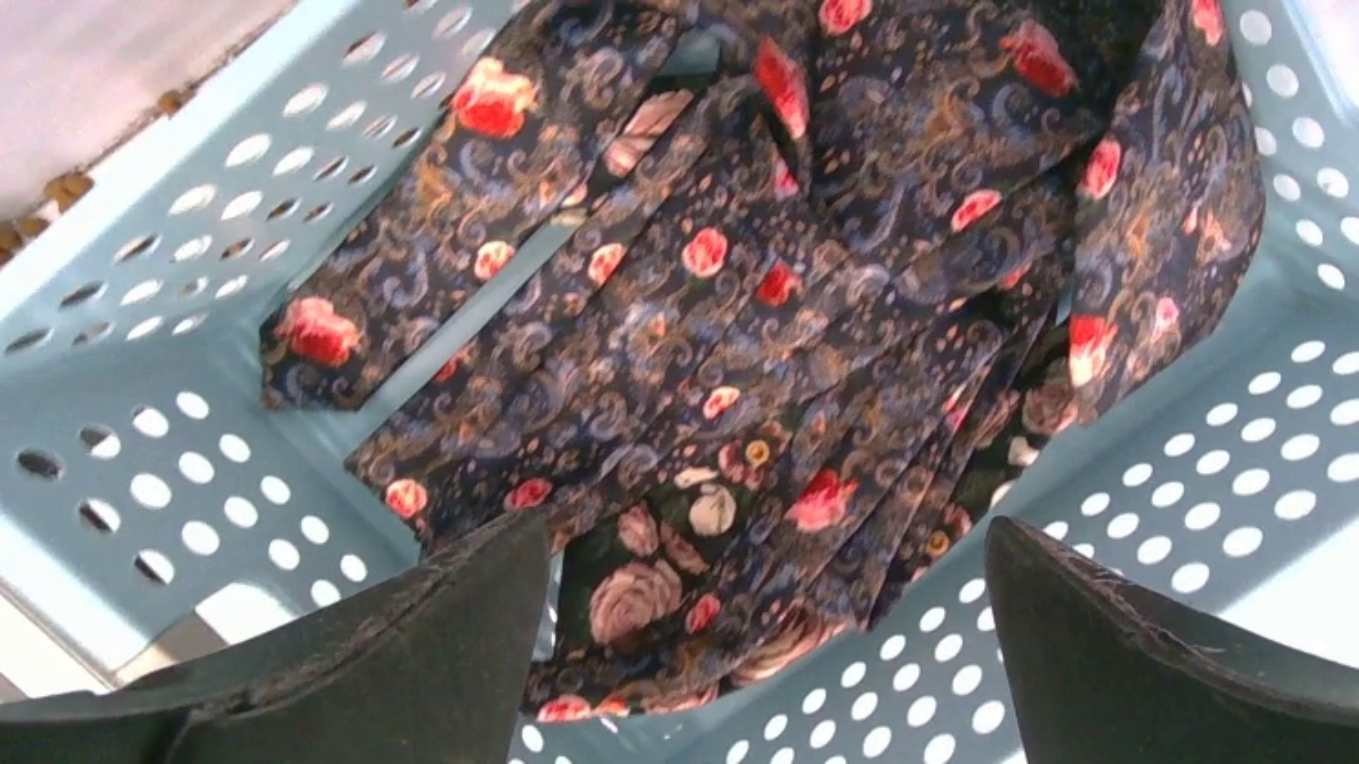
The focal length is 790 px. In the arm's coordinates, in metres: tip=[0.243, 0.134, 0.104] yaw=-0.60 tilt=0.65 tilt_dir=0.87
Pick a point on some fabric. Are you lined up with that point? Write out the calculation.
Fabric: at (775, 379)
Where the gripper would land if lowered vertically: (742, 437)
Offset right in the picture ≈ 0.010 m
Offset up in the picture ≈ 0.018 m
Picture right, in the arm's axes = (cos(yaw), sin(yaw)) = (cos(-0.60), sin(-0.60)) = (0.825, -0.565)
Picture up, in the arm's axes = (-sin(yaw), cos(yaw)) = (0.565, 0.825)
Move = offset right × picture right + offset up × picture up = 0.010 × (0.825, -0.565) + 0.018 × (0.565, 0.825) = (0.018, 0.009) m
New position = tip + move = (0.243, 0.134) + (0.018, 0.009) = (0.261, 0.143) m
Length of the move = √(0.018² + 0.009²) = 0.02012 m
Lined up (within 0.02 m)? 0.02012 ≥ 0.02, so no
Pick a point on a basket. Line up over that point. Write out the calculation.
Basket: at (189, 525)
Where the gripper would land if lowered vertically: (742, 437)
Offset right in the picture ≈ -0.130 m
Offset up in the picture ≈ -0.009 m
Picture right, in the arm's axes = (cos(yaw), sin(yaw)) = (cos(-0.60), sin(-0.60)) = (0.825, -0.565)
Picture up, in the arm's axes = (-sin(yaw), cos(yaw)) = (0.565, 0.825)
Move = offset right × picture right + offset up × picture up = -0.130 × (0.825, -0.565) + (-0.009) × (0.565, 0.825) = (-0.112, 0.066) m
New position = tip + move = (0.243, 0.134) + (-0.112, 0.066) = (0.131, 0.200) m
Length of the move = √((-0.112)² + 0.066²) = 0.130 m
Already lined up (within 0.02 m)? 0.130 ≥ 0.02, so no
